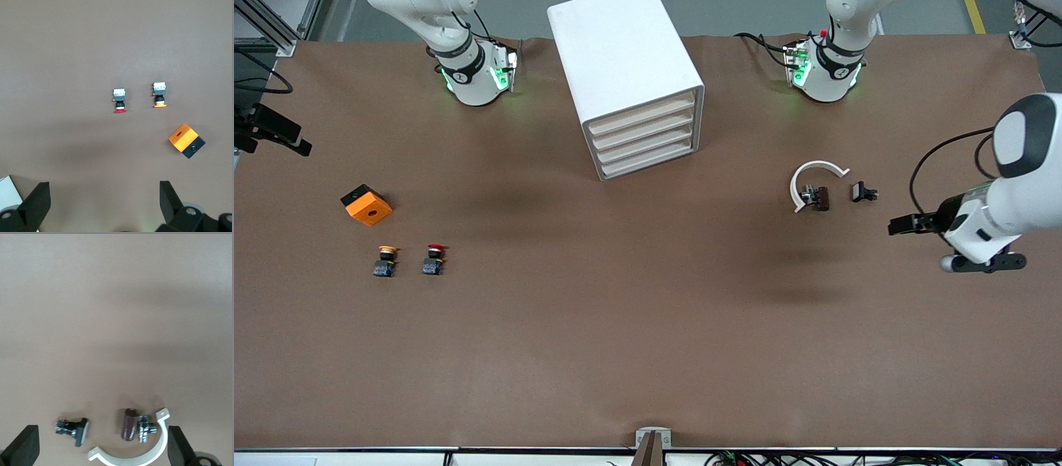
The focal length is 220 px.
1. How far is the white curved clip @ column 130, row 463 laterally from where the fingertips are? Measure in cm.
In the left-right direction, the white curved clip @ column 130, row 463 is displaced from the claw by 3.9 centimetres right.
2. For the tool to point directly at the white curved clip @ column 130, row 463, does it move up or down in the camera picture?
From the wrist cam's viewpoint, getting the tool on the white curved clip @ column 130, row 463 means going down.
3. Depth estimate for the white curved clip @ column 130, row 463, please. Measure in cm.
The estimated depth of the white curved clip @ column 130, row 463 from the camera is 48.9 centimetres.
